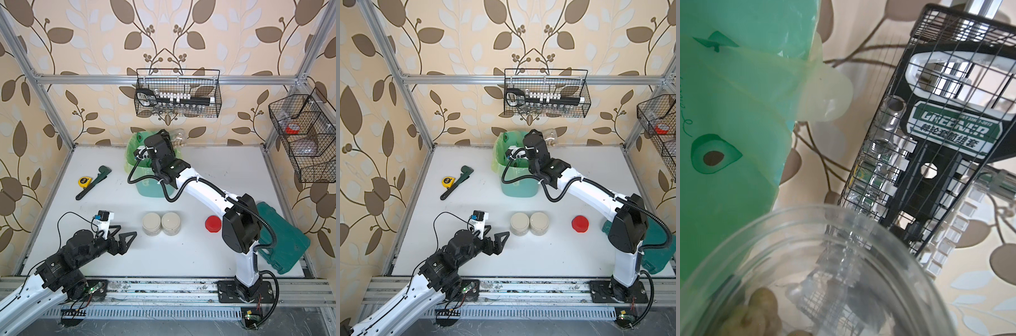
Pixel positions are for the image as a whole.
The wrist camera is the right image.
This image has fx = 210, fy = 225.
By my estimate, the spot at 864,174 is 24.0 centimeters from the camera.
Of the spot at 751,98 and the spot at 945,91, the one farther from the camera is the spot at 945,91.
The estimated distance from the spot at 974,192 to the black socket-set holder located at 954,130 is 5.4 centimeters.
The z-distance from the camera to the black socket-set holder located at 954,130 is 21.0 centimeters.
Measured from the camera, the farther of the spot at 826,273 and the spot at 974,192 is the spot at 974,192.
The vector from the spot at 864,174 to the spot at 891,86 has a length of 9.0 centimeters.
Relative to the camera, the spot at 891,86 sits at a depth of 22.9 centimeters.
